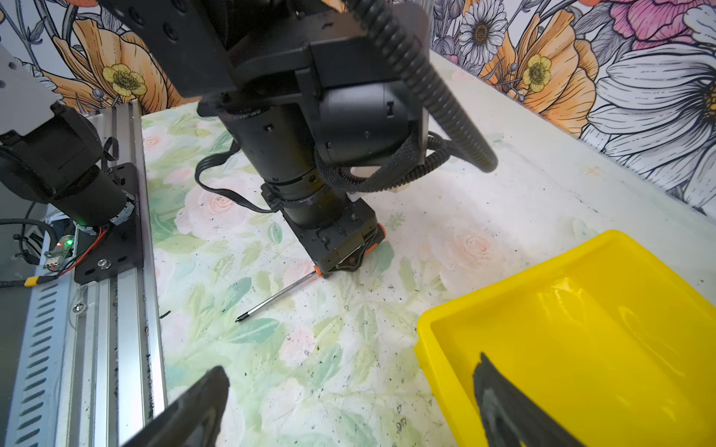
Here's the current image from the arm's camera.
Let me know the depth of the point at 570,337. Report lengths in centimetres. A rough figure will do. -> 27
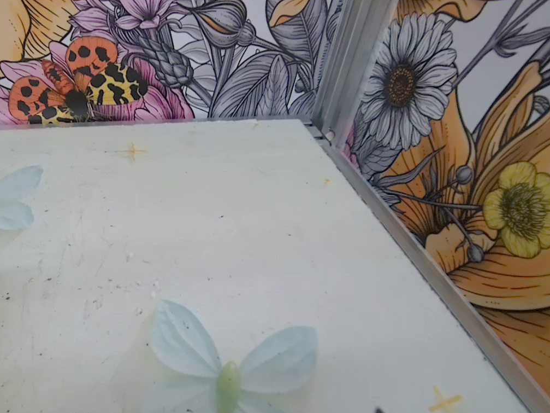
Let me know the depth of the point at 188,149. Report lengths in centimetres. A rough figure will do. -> 38
